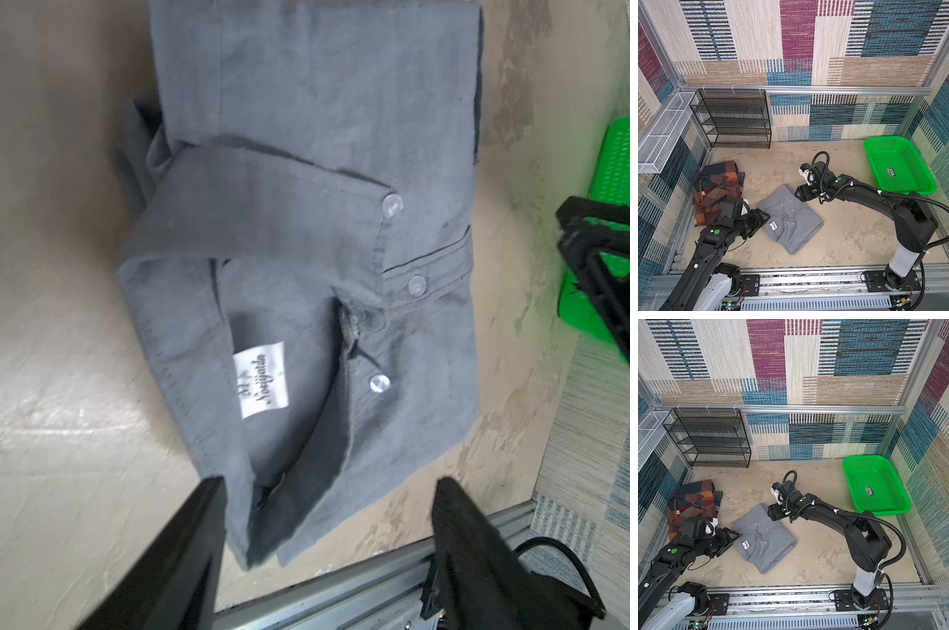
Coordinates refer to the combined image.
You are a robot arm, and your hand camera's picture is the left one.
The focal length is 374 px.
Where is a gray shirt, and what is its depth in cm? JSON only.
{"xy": [312, 222], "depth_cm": 15.6}
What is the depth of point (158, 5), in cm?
12.2
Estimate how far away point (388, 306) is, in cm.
21.2
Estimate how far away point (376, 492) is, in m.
0.237
